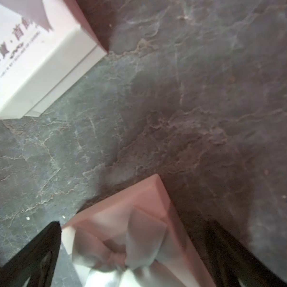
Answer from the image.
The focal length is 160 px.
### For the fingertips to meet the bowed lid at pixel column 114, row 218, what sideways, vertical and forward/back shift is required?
Left 9 millimeters, then up 10 millimeters, then forward 1 millimeter

